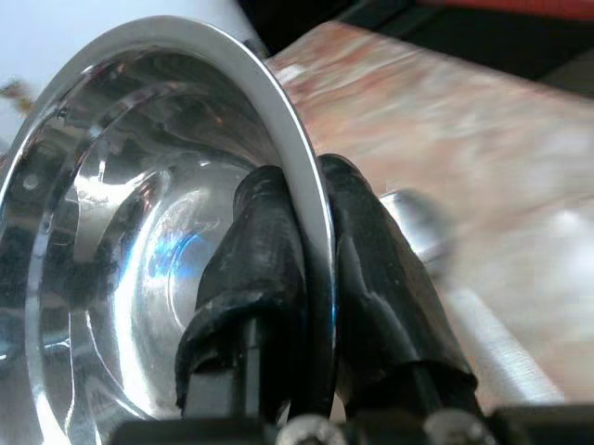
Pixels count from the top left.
Which one is farther, camera-wise: pixel 308,169 or pixel 490,119? pixel 490,119
Looking at this photo, what's the depth of pixel 222,166? 128 millimeters
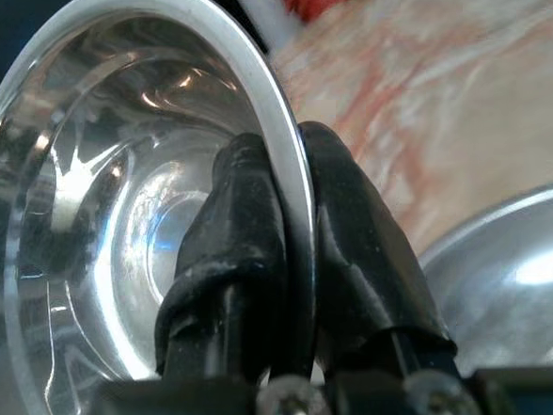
Which one is farther, camera-wise: pixel 146,359 or pixel 489,85? pixel 489,85
Looking at this photo, what's the depth of pixel 85,300? 141 millimeters
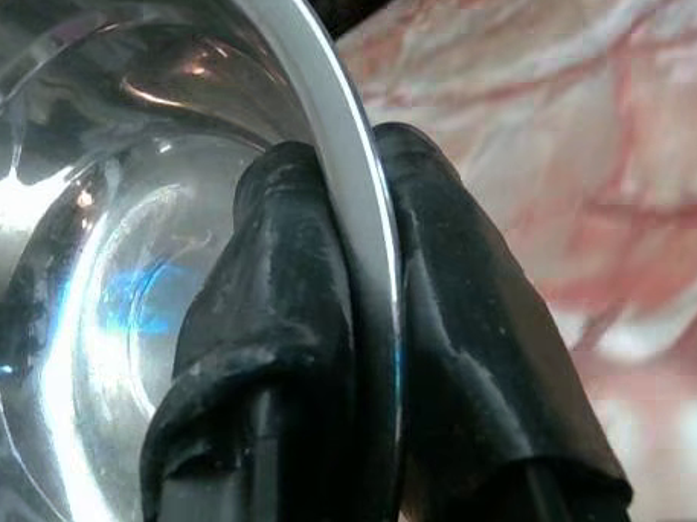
Which one is farther, camera-wise: pixel 571,289 or pixel 127,371? pixel 571,289
Looking at this photo, what's the depth of pixel 566,231? 262 millimeters
